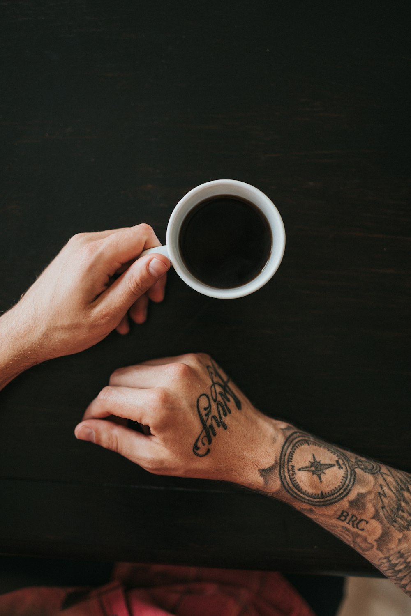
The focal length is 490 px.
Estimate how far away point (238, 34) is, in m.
0.41
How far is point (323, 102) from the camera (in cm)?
41.6
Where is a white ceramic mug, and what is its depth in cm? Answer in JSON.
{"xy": [214, 193], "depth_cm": 36.5}
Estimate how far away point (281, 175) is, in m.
0.41
